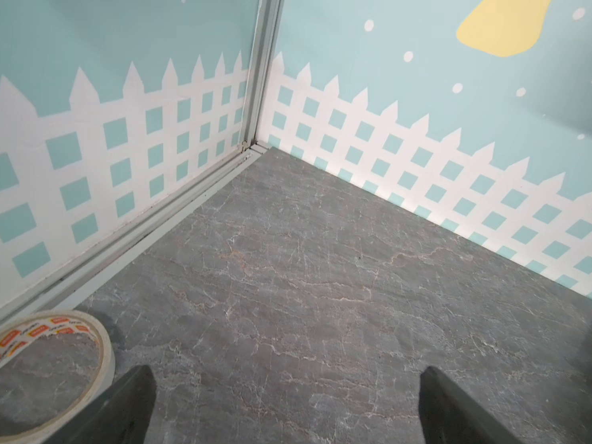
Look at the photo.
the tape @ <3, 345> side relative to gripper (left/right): left
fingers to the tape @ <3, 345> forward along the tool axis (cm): 8.4
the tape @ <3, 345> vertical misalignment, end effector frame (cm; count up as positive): -7.4
